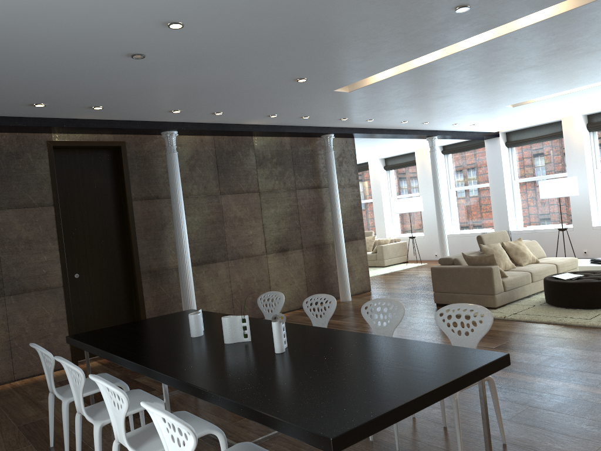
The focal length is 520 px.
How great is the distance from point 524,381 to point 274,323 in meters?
2.37

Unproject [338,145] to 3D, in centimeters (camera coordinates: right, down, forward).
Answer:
(70, -145, 951)

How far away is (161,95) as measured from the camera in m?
5.61

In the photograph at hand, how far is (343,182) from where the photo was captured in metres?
9.51

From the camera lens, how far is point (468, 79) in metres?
6.49

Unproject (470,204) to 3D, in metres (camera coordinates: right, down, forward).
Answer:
(4.36, -0.55, 13.32)

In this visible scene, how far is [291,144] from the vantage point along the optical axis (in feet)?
28.9

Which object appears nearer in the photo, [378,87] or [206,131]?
[378,87]

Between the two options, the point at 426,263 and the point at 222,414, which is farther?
the point at 426,263

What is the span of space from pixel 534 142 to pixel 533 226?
75.2 inches

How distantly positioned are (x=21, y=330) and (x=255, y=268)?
336 centimetres

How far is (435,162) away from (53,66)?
812 cm

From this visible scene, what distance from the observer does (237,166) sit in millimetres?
8124

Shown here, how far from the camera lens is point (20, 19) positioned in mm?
3384

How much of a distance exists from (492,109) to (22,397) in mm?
8012

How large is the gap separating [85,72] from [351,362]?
3511mm

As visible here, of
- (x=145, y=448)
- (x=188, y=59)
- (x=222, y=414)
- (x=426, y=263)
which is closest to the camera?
(x=145, y=448)

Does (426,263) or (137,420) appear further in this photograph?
(426,263)

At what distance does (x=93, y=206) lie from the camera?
273 inches

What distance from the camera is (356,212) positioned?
9.69 meters

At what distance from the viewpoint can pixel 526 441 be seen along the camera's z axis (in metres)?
3.19

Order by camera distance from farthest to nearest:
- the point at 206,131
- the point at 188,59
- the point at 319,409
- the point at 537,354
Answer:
the point at 206,131, the point at 537,354, the point at 188,59, the point at 319,409

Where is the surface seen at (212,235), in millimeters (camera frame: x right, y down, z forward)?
(-1317, 144, 7763)
